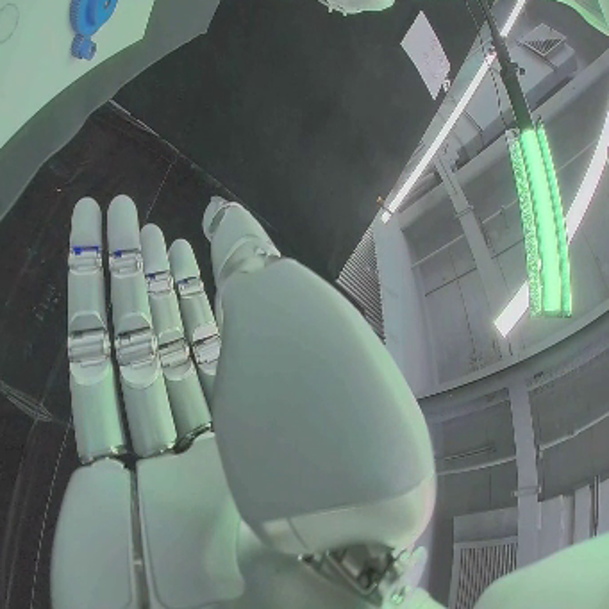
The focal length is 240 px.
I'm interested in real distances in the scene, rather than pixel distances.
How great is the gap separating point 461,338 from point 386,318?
108.3cm

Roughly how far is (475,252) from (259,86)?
6.837ft

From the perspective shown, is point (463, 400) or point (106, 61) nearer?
point (106, 61)

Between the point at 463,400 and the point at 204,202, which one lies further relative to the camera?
the point at 463,400

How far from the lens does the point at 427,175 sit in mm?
2711

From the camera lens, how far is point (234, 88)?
719mm

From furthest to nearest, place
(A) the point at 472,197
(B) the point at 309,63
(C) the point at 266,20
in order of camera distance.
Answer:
1. (A) the point at 472,197
2. (B) the point at 309,63
3. (C) the point at 266,20

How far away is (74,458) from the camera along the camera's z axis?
1.280ft

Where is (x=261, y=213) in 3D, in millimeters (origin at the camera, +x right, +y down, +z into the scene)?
(-177, -310, 977)

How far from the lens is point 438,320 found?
2509 millimetres

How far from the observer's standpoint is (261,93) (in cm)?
75.9

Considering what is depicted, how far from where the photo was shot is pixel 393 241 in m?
2.46

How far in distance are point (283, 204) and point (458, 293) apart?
2.30 m

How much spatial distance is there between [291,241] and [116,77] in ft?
2.97

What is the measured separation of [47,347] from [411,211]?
3319 mm

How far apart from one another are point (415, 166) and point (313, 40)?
5.921ft

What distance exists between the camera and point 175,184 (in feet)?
2.40

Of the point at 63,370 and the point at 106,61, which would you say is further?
the point at 63,370

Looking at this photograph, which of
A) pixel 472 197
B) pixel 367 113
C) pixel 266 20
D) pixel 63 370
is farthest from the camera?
pixel 472 197

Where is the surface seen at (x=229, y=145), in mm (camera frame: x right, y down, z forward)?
(-276, -492, 811)

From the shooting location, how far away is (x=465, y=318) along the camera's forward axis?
2281 mm

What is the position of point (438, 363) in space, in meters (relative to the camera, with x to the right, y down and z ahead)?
(1.432, 0.505, 2.367)

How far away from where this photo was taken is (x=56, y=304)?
41.4 centimetres
